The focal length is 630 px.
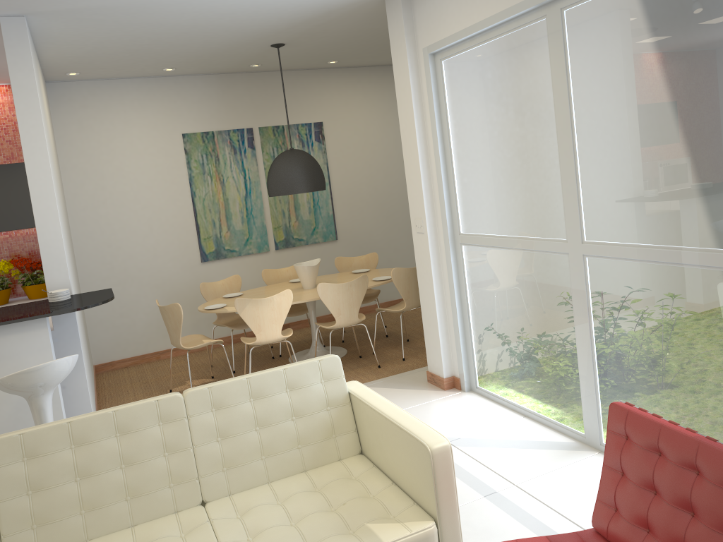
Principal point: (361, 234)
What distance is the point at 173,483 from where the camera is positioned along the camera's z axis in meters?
2.77

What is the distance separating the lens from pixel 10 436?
8.48ft

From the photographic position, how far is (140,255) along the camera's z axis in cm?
705

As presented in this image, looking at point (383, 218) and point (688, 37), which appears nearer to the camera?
point (688, 37)

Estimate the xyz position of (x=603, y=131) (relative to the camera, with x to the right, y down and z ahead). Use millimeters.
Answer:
(1301, -552, 3363)

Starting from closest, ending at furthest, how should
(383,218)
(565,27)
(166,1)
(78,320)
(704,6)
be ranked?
(704,6)
(565,27)
(166,1)
(78,320)
(383,218)

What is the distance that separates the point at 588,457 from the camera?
3682 millimetres

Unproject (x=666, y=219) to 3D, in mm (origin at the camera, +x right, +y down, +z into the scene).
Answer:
(1505, -70, 3081)

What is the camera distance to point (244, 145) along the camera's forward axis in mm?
7462

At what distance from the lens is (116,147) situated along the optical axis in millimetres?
6905

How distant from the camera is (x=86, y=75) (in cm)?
654

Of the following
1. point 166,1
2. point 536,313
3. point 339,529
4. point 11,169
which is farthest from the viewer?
point 11,169

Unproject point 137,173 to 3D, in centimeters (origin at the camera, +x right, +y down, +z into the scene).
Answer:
(-251, -67, 701)

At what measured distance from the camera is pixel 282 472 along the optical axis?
2934 mm

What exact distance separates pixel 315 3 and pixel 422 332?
3691 mm

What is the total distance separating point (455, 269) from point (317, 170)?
2.00 m

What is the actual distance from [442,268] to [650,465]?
287cm

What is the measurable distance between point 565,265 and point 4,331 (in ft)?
11.3

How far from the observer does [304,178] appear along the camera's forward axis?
6.10 metres

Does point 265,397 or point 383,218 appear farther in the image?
point 383,218

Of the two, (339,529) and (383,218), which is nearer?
(339,529)

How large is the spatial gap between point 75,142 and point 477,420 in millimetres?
5100

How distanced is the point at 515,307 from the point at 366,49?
12.7 feet
